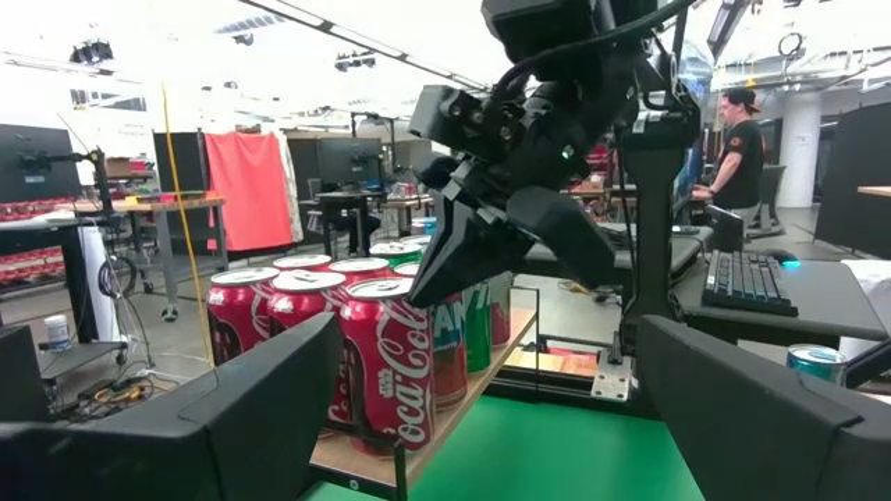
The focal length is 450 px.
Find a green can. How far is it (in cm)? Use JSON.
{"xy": [478, 312], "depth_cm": 43.2}
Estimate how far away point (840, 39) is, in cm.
436.3
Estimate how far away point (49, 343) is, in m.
2.876
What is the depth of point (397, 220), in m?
4.621
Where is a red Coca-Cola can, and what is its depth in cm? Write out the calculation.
Position in the image: (384, 326)
Edges: (351, 370), (432, 360)
Apparent size = sqrt((432 - 351)^2 + (370 - 360)^2) = 82 px
Physical size: about 5.6 cm
Depth = focal length * physical size / apparent size = 450 * 5.6 / 82 = 30.7 cm
